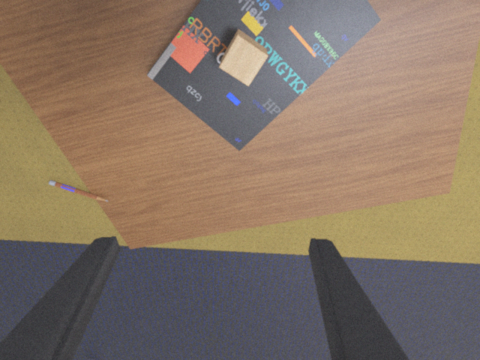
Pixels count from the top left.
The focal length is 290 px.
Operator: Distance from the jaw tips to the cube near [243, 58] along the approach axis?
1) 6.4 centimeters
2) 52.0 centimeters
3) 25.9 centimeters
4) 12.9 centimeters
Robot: 3) 25.9 centimeters
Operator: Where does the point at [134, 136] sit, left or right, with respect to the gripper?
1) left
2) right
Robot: 1) left
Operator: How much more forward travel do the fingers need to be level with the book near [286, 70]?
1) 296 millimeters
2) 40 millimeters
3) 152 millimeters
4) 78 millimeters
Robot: 1) 296 millimeters
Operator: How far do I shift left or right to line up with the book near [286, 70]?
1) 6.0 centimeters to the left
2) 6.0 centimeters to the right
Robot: 2) 6.0 centimeters to the right
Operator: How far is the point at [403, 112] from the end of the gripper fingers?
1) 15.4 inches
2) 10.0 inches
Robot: 1) 15.4 inches
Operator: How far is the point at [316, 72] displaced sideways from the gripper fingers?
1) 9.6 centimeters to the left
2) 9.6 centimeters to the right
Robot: 2) 9.6 centimeters to the right
